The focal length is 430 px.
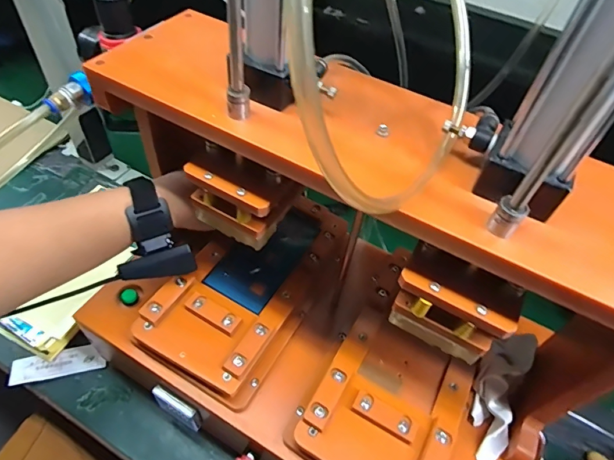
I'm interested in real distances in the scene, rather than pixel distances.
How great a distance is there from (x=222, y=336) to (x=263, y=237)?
116 millimetres

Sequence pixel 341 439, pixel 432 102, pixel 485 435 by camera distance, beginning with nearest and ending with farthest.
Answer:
pixel 432 102, pixel 341 439, pixel 485 435

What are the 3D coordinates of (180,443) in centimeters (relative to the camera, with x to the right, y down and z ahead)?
(-14.3, 24.2, 48.1)

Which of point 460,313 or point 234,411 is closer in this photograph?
point 460,313

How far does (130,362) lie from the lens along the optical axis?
0.521 m

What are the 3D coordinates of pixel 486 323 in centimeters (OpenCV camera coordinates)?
(11.0, 5.7, 26.0)

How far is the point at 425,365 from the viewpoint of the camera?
1.327ft

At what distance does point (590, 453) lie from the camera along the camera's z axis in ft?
1.657

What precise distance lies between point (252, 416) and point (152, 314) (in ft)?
0.437

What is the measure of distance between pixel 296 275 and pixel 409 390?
154mm

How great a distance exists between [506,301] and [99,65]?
1.083ft

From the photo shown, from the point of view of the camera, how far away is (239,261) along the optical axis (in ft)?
1.525

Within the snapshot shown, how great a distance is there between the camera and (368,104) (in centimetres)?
30.4

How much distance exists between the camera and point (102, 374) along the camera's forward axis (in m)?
0.519

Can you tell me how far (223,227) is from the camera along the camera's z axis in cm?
35.5

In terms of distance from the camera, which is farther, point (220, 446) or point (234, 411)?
point (220, 446)

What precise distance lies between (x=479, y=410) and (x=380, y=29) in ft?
3.929

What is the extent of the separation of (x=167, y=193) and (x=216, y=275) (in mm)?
105

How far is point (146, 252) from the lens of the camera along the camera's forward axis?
1.312 ft

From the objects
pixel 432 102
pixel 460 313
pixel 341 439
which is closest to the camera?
pixel 460 313

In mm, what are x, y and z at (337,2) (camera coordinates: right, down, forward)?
(90, -671, 1251)

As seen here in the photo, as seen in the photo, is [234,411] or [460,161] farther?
[234,411]

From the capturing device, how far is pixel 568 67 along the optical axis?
0.641 feet
